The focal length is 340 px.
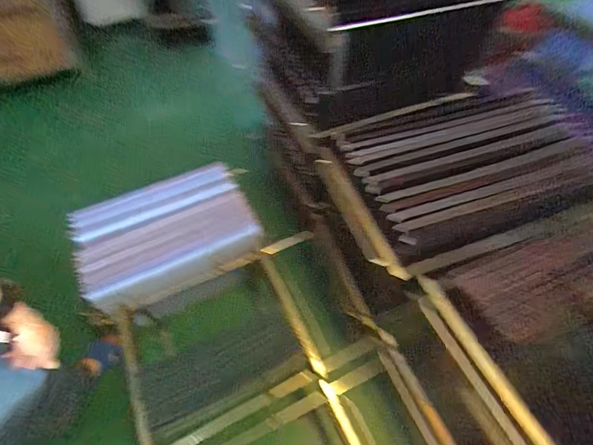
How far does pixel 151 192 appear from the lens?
40.74 inches

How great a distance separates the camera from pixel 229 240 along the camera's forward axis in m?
1.02

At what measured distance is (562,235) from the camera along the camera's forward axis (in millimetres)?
771

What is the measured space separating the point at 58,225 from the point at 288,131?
0.72 metres

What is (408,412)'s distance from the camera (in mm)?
859

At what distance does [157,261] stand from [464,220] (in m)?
0.78

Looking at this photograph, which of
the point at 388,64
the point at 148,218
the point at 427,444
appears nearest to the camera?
the point at 388,64

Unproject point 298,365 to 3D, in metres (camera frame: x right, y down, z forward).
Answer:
(0.006, 0.362, 0.853)

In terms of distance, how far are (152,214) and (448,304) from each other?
0.83m

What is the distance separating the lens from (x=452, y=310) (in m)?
0.63

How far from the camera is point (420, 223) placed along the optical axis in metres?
0.67

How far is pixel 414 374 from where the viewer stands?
0.89 metres

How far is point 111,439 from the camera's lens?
2.955 feet

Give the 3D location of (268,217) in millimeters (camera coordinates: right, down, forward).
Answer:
(-89, -15, 1070)

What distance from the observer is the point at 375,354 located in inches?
35.79

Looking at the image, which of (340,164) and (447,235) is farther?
(340,164)

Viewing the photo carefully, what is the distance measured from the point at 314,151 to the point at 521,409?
75.7cm

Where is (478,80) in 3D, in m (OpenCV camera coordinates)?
(0.560, -0.438, 1.037)

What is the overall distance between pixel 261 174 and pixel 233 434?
0.76 metres

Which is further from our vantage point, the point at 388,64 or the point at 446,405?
the point at 446,405

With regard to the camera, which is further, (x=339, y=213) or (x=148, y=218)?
(x=148, y=218)

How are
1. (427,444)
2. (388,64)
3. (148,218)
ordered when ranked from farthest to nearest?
(148,218) > (427,444) > (388,64)

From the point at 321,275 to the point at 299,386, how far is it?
29.3cm
